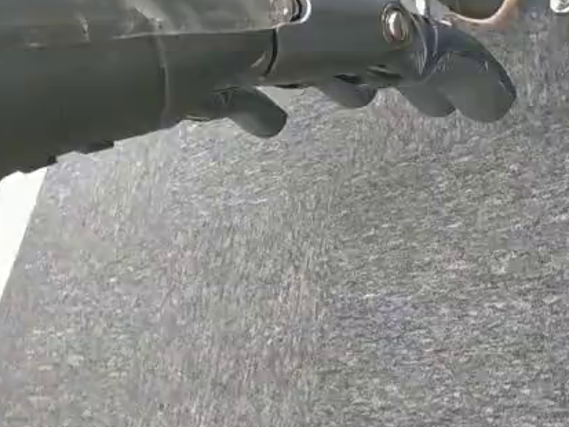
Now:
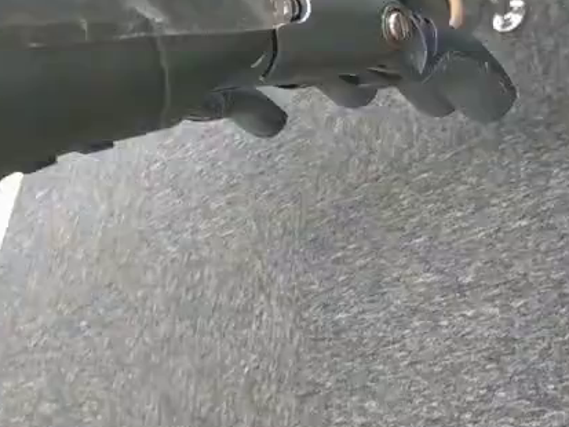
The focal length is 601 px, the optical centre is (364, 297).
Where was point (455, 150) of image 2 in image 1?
[499, 135]
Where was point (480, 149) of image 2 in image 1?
[524, 136]
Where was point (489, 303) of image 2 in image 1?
[521, 297]
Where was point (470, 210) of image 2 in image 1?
[509, 199]
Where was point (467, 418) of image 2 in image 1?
[489, 411]
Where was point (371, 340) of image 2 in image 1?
[397, 324]
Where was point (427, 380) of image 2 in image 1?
[451, 370]
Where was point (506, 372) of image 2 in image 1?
[532, 369]
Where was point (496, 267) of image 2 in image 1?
[531, 261]
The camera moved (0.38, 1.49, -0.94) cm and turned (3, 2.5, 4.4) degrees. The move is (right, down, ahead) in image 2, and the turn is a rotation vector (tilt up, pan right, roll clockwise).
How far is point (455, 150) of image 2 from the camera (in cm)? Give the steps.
In image 1: (499, 135)
Lens distortion: small
Without the rotation = (499, 135) rotated by (-3, -2.5, -4.4) degrees = (459, 161)
Disparity in y = 161 - 150 = 11 px
Pixels from centre = 161 - 297 = -136 px
Depth = (focal length * move down - pixels from centre * move ahead) / disparity = (601 * 1.49 - (-136) * (-0.94)) / 11 = (895.49 - 127.84) / 11 = 767.65 / 11 = 69.8 cm
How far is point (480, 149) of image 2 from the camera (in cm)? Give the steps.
In image 1: (524, 136)
Lens distortion: small
Without the rotation = (524, 136) rotated by (-3, -2.5, -4.4) degrees = (483, 160)
Disparity in y = 160 - 149 = 11 px
Pixels from centre = 160 - 297 = -137 px
Depth = (focal length * move down - pixels from centre * move ahead) / disparity = (601 * 1.49 - (-137) * (-0.94)) / 11 = (895.49 - 128.78) / 11 = 766.71 / 11 = 69.7 cm
